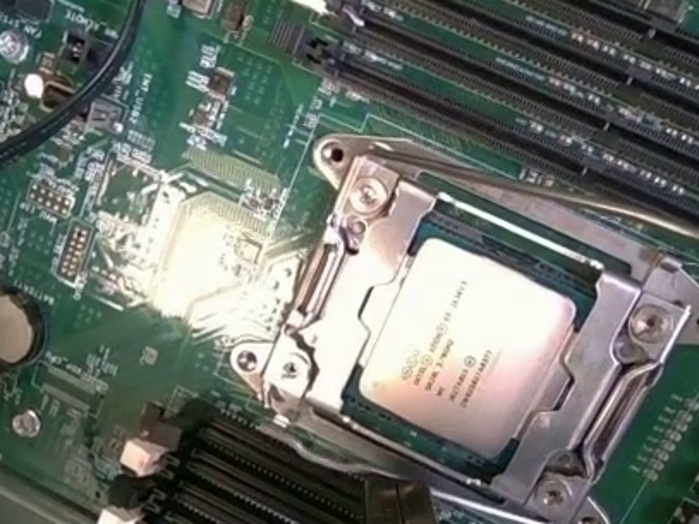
How far back from the lens is the round battery at <6, 323> in mm? 179
Please report the distance between the lens and the green board at <71, 291>. Answer in mm. 180
Say which is nearer to the lens: the spot at <71, 514> or the cpu at <471, 341>. cpu at <471, 341>
Can you tell how far the lever at <601, 207> is from the camera in mm? 152
The spot at <395, 339> is how far from the camera in mm? 158
